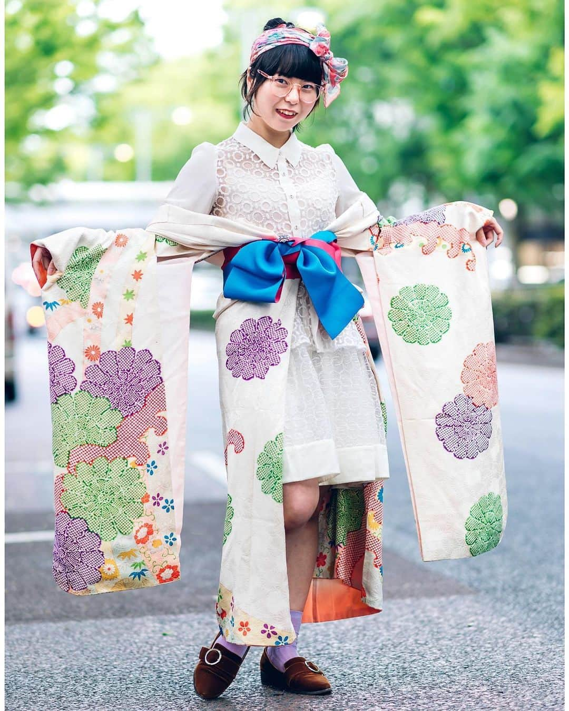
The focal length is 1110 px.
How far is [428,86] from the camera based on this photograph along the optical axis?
80.4 feet

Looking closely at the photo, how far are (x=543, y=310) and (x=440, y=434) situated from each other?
18.6 metres

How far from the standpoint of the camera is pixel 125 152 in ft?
181

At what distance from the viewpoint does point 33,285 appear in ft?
85.1

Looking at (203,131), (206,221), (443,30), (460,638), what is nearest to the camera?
(206,221)

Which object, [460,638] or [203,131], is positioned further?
[203,131]

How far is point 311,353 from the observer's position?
11.1 feet

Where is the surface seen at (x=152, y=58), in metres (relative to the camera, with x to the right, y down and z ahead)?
(-2.61, -5.88, 22.00)

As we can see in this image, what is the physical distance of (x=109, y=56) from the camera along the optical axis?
19.2 metres

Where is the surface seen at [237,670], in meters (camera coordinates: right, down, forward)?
(-0.14, 0.97, 3.41)

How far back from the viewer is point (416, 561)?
544 centimetres

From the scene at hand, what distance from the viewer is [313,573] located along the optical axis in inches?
137

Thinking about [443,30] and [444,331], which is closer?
[444,331]

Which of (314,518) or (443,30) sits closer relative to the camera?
(314,518)

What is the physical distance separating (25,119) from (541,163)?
977 centimetres

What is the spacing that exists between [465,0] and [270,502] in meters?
18.2

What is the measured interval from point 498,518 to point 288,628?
771 mm

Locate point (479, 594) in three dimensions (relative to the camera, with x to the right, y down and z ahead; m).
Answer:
(0.82, 1.01, 4.70)

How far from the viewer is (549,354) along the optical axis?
20234 mm

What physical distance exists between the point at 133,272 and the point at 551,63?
15848 mm

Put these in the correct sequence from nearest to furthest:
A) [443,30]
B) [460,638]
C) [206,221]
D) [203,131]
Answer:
[206,221]
[460,638]
[443,30]
[203,131]

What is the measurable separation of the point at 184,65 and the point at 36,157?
16.4m

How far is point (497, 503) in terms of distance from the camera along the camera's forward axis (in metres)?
3.51
